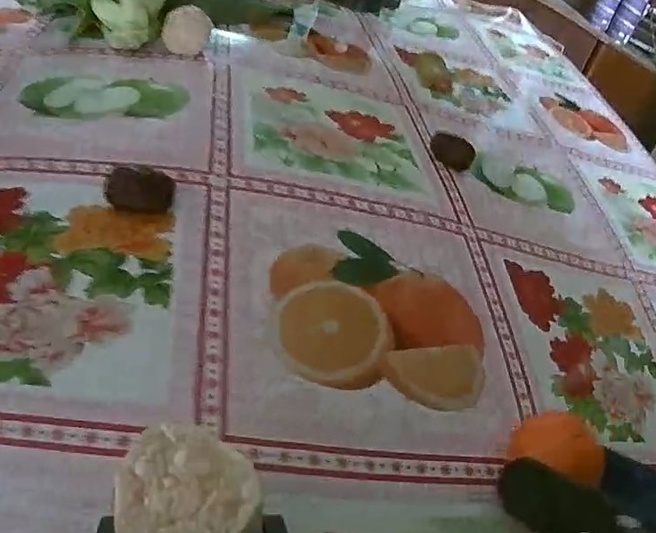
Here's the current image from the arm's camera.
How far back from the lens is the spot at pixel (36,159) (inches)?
8.2 inches

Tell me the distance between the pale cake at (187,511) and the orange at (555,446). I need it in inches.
4.7 inches

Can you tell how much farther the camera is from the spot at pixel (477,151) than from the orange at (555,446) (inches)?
6.9 inches

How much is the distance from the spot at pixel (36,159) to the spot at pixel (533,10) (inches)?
54.6 inches

